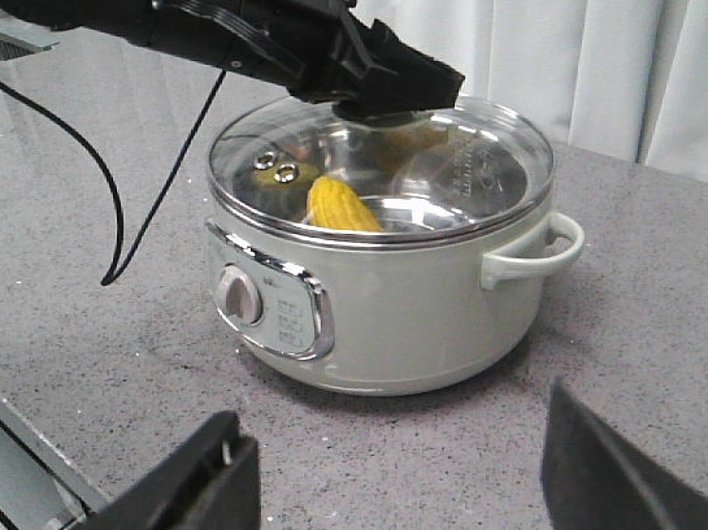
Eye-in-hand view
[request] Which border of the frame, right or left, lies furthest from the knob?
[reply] right
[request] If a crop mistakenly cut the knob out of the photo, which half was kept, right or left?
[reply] right
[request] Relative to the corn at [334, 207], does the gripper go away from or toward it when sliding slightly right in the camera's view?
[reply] away from
